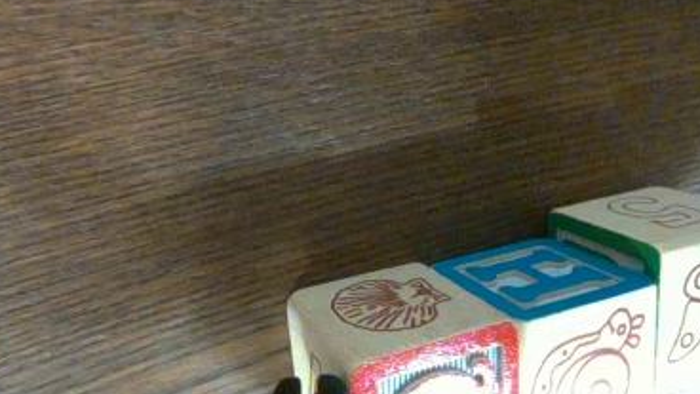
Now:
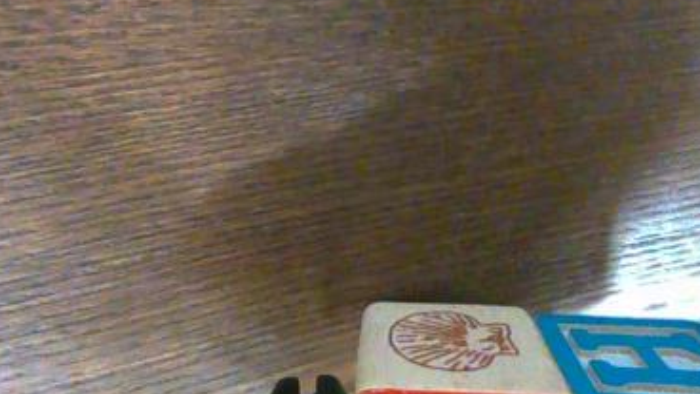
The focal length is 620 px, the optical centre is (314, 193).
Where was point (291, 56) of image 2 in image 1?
[89, 41]
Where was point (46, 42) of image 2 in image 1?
out of view
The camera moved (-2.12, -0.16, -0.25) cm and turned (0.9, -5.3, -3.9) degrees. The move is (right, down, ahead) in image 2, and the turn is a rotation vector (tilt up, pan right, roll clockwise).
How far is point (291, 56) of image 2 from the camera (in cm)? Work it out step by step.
Same point in image 1: (89, 41)
Lens distortion: small
Corrected for the turn = (89, 41) rotated by (-0.9, 5.3, 3.9) degrees = (163, 43)
Disparity in x = 163 − 291 = -128 px
Pixels from centre = 163 − 314 = -151 px
Depth = (focal length × move right − pixels from centre × move ahead) / disparity = (620 × (-2.12) − (-151) × (-0.25)) / (-128) = (-1314.4 − 37.75) / (-128) = -1352.15 / (-128) = 10.6 cm
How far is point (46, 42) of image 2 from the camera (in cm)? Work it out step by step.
Same point in image 1: out of view, so can't triangulate
Depth ≈ 9.5 cm
